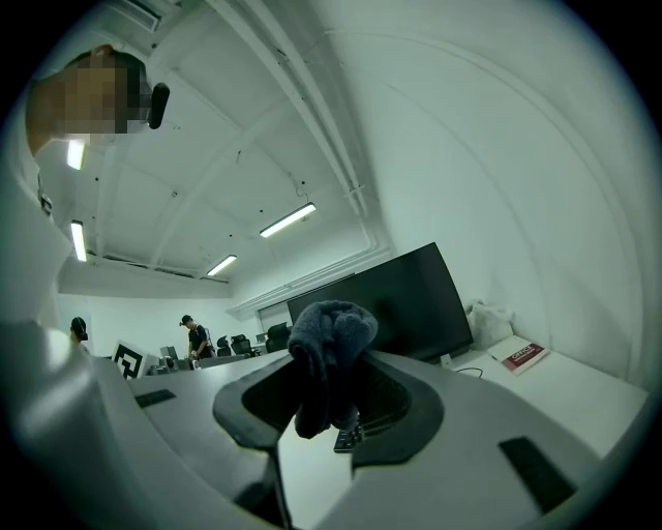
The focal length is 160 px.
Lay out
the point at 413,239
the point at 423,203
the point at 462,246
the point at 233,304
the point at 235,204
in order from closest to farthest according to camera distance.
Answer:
the point at 462,246 < the point at 423,203 < the point at 413,239 < the point at 235,204 < the point at 233,304

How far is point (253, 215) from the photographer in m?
3.04

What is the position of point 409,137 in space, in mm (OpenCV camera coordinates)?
(453, -763, 693)

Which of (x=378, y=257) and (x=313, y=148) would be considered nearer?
(x=313, y=148)

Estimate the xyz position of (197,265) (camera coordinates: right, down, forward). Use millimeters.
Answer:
(-3942, -91, 3782)

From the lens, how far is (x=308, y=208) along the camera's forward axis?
8.339ft

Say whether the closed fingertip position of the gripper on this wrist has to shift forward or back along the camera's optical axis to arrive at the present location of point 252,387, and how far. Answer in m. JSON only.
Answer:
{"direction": "back", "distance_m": 0.050}

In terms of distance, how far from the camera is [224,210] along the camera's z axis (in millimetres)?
2581

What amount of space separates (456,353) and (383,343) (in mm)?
348

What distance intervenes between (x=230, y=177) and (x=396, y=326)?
2874 millimetres

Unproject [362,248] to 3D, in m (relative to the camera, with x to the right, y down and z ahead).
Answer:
(0.697, -0.433, 3.391)

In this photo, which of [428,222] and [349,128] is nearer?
[428,222]

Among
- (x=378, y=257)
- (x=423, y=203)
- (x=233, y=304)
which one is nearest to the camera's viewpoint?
(x=423, y=203)

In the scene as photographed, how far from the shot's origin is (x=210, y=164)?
65.01 inches

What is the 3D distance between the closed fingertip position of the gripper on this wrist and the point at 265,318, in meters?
5.34

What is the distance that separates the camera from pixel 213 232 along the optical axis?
2966mm

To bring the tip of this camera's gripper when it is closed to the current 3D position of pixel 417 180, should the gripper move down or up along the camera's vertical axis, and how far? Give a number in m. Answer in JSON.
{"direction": "up", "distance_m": 0.670}

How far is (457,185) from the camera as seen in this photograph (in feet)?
1.72

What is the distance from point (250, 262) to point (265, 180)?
3.04 m

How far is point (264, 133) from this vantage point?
159.2 centimetres

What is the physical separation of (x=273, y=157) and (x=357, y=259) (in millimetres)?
2537

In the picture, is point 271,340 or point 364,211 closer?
point 271,340

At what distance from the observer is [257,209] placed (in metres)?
2.91

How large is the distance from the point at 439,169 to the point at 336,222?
3246 mm

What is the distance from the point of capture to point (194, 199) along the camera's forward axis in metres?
2.02

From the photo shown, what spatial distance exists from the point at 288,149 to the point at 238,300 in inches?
181.78

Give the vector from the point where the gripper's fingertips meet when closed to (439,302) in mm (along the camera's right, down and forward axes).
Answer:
(353, 57, 331)
